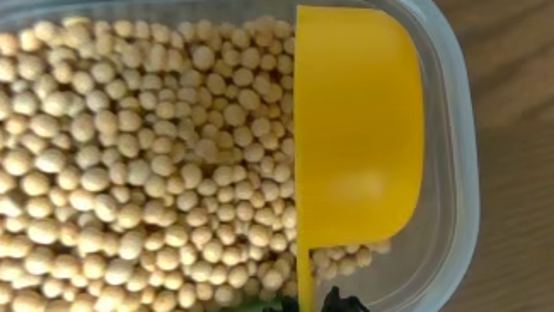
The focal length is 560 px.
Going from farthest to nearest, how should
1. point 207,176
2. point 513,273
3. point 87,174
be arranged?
1. point 513,273
2. point 207,176
3. point 87,174

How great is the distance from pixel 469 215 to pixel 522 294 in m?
0.115

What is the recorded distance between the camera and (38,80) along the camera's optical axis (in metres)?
0.155

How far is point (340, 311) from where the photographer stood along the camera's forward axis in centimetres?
8.7

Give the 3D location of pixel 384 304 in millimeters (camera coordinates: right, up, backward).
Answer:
(34, -46, -171)

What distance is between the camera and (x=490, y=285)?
0.252m

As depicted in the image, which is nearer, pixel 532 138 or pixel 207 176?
pixel 207 176

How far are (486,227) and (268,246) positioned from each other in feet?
0.397

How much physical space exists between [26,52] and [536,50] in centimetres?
21.9

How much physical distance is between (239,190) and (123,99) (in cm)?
4.6

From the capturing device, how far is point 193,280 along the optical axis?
0.172 metres

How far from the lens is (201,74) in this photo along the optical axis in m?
0.178

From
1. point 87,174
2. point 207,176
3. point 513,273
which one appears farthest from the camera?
point 513,273

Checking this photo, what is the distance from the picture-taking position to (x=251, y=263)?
0.180 meters

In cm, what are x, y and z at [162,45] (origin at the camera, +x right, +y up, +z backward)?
(-3.5, 3.4, -17.2)

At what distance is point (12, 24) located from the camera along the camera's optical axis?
15.0cm

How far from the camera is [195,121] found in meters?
0.174

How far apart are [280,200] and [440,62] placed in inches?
2.69

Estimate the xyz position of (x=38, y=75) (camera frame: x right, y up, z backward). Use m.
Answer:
(-0.066, 0.022, -0.155)

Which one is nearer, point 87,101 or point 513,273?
point 87,101

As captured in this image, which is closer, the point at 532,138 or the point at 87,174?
the point at 87,174

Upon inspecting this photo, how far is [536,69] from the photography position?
0.258 metres

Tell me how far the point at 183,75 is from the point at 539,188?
7.08 inches
